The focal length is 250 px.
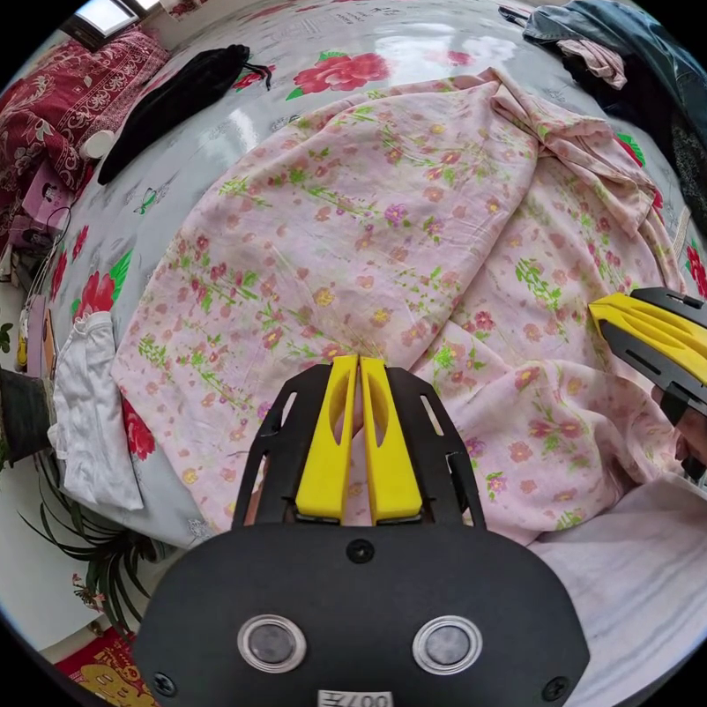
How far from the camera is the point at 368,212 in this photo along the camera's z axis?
0.19 m

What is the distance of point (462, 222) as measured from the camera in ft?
0.56

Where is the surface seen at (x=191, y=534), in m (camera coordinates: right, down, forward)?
(-0.199, 0.216, 0.212)

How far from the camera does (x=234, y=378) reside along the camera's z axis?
20.8cm

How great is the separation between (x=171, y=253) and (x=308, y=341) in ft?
0.67

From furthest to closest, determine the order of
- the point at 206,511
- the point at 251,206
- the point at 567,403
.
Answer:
the point at 251,206 > the point at 206,511 > the point at 567,403

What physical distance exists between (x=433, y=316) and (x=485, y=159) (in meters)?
0.17

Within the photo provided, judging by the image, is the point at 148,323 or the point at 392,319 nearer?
the point at 392,319

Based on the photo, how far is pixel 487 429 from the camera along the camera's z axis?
0.497 feet

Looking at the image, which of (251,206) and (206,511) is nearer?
(206,511)

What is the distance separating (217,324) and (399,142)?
9.69 inches

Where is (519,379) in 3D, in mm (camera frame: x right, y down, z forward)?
(120, 18, 154)

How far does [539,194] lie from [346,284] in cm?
20.3

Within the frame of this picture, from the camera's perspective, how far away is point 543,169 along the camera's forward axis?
16.3 cm

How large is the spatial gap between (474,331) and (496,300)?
1.24 inches

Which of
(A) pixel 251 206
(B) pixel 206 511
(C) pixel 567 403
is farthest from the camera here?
(A) pixel 251 206

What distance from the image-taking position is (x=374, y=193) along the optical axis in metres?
0.19

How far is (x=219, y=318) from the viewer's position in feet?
0.70

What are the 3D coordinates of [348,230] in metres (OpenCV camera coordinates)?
(-0.005, -0.102, 0.191)

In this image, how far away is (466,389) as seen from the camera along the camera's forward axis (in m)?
0.16

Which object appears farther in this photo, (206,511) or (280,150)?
(280,150)

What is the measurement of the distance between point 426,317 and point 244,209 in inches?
7.99

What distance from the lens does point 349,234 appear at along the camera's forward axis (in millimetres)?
191
